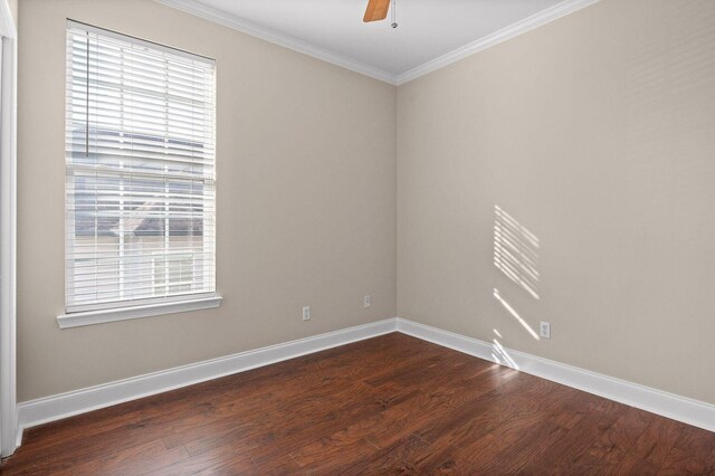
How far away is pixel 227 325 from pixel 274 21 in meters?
2.50

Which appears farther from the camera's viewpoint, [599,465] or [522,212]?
[522,212]

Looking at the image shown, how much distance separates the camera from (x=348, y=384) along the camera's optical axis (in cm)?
287

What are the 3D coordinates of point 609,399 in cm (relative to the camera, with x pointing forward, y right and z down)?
(263, 174, 112)

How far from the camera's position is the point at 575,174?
2.83 meters

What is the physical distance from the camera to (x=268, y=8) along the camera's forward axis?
2922mm

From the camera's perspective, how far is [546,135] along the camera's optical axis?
3000 millimetres

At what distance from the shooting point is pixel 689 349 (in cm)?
235

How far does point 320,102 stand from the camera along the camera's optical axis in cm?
362

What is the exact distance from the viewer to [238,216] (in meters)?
3.12

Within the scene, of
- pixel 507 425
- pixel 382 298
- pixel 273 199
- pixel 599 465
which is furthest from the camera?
pixel 382 298

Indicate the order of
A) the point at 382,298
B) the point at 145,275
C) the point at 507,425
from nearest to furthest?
the point at 507,425 < the point at 145,275 < the point at 382,298

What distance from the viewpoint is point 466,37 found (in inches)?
132

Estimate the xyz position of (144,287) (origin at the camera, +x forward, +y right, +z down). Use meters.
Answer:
(2.71, -1.52, 0.35)

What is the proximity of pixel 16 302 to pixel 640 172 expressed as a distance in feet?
13.0

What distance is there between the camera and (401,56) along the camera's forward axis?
3.73 metres

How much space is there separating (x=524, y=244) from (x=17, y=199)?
3521mm

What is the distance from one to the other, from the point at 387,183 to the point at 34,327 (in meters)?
3.19

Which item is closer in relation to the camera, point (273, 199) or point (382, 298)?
point (273, 199)

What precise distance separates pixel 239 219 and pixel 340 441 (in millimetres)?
1848

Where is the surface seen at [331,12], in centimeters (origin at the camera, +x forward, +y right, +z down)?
(298, -21, -176)

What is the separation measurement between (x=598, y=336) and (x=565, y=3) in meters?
2.45
